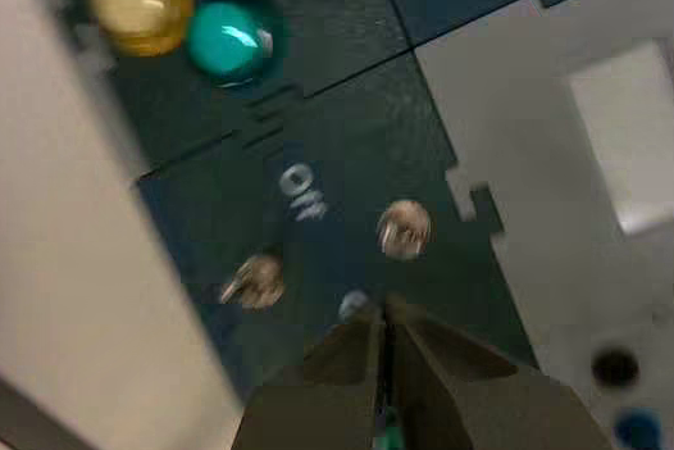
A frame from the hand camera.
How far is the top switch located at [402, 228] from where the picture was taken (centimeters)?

17.4 cm.

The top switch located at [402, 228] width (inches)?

0.7 in.

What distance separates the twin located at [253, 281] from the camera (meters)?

0.188 m.

